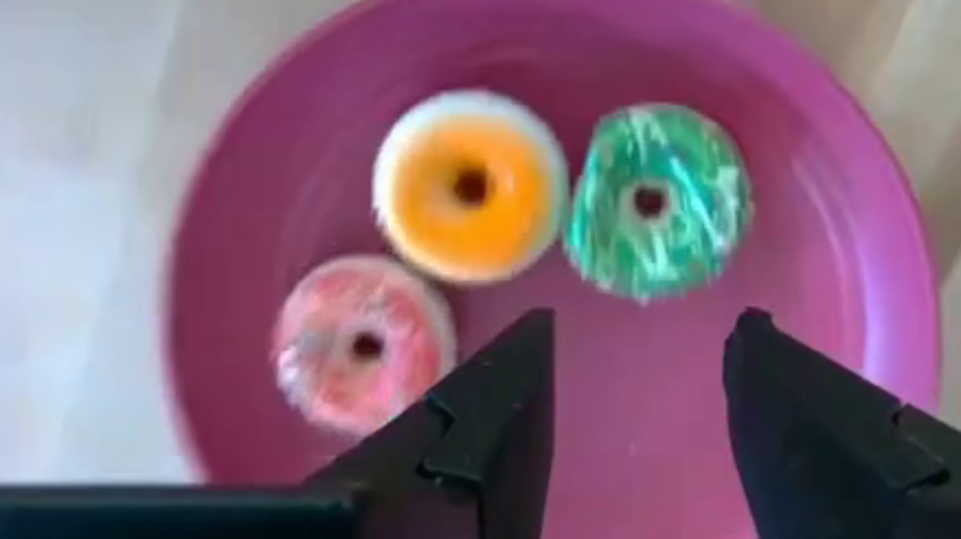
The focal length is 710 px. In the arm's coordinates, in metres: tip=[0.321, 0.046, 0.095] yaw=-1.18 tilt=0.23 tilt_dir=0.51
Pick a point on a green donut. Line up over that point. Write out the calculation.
Green donut: pixel (661, 204)
Spot straight below the gripper: (636, 267)
Error right in the image ≈ 0.006 m
Error up in the image ≈ 0.016 m
Image right, in the arm's axes = (cos(yaw), sin(yaw)) = (cos(-1.18), sin(-1.18)) = (0.381, -0.925)
Image up, in the arm's axes = (-sin(yaw), cos(yaw)) = (0.925, 0.381)
Move = error right × image right + error up × image up = 0.006 × (0.381, -0.925) + 0.016 × (0.925, 0.381) = (0.017, 0.001) m
New position = tip + move = (0.321, 0.046) + (0.017, 0.001) = (0.338, 0.047) m
Distance to move = √(0.017² + 0.001²) = 0.017 m
Lined up to begin with (within 0.02 m)? 0.017 < 0.02, so yes
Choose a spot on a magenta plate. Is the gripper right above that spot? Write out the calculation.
Magenta plate: pixel (589, 36)
Spot straight below the gripper: (636, 267)
Error right in the image ≈ -0.011 m
Error up in the image ≈ 0.059 m
Image right, in the arm's axes = (cos(yaw), sin(yaw)) = (cos(-1.18), sin(-1.18)) = (0.381, -0.925)
Image up, in the arm's axes = (-sin(yaw), cos(yaw)) = (0.925, 0.381)
Move = error right × image right + error up × image up = -0.011 × (0.381, -0.925) + 0.059 × (0.925, 0.381) = (0.050, 0.033) m
New position = tip + move = (0.321, 0.046) + (0.050, 0.033) = (0.371, 0.079) m
Distance to move = √(0.050² + 0.033²) = 0.060 m
Lined up (within 0.02 m)? 0.060 ≥ 0.02, so no
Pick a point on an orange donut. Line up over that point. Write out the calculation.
Orange donut: pixel (472, 165)
Spot straight below the gripper: (636, 267)
Error right in the image ≈ -0.041 m
Error up in the image ≈ 0.027 m
Image right, in the arm's axes = (cos(yaw), sin(yaw)) = (cos(-1.18), sin(-1.18)) = (0.381, -0.925)
Image up, in the arm's axes = (-sin(yaw), cos(yaw)) = (0.925, 0.381)
Move = error right × image right + error up × image up = -0.041 × (0.381, -0.925) + 0.027 × (0.925, 0.381) = (0.009, 0.048) m
New position = tip + move = (0.321, 0.046) + (0.009, 0.048) = (0.330, 0.094) m
Distance to move = √(0.009² + 0.048²) = 0.049 m
Lined up to begin with (within 0.02 m)? 0.049 ≥ 0.02, so no
